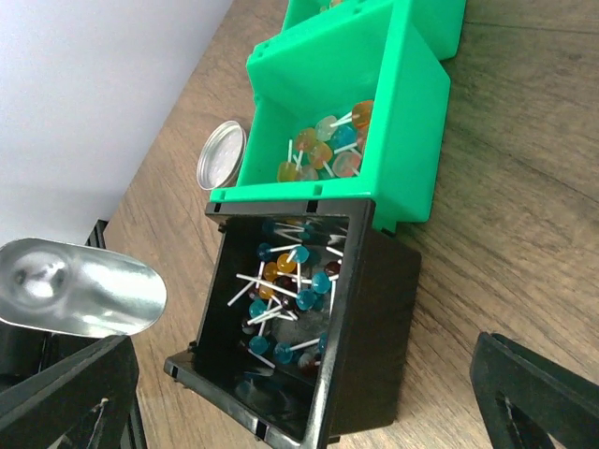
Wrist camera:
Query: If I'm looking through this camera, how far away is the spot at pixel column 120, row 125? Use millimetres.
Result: 633
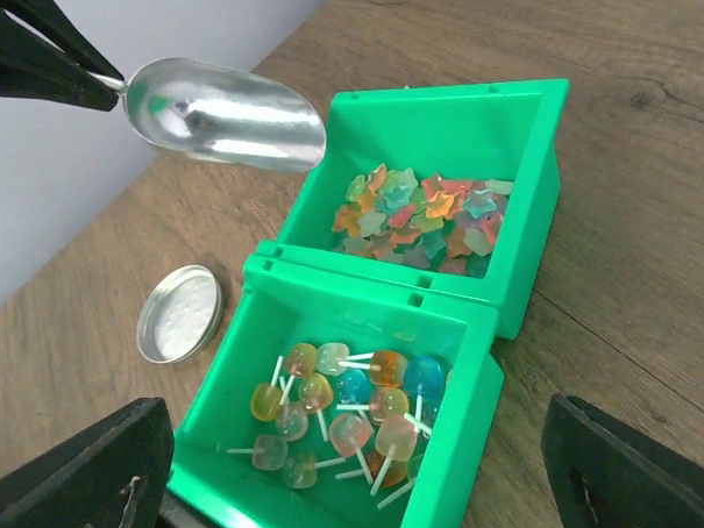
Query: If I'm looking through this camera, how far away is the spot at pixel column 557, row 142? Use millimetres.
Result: 294
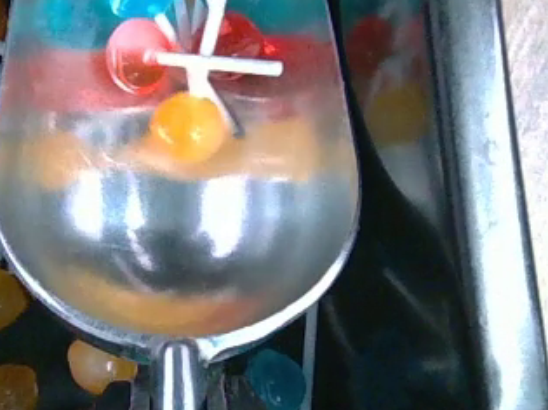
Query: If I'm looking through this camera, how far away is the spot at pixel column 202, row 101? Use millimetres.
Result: 113
